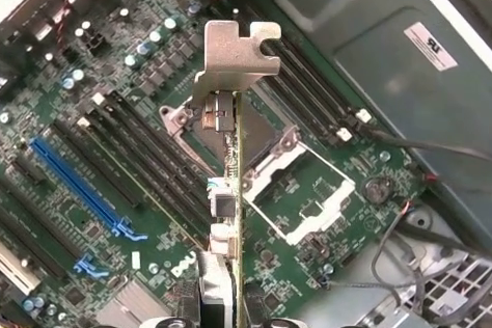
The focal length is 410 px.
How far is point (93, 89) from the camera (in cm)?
31.3
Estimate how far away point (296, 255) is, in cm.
32.9
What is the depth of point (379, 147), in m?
0.33
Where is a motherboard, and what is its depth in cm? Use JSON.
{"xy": [75, 211], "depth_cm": 32.1}
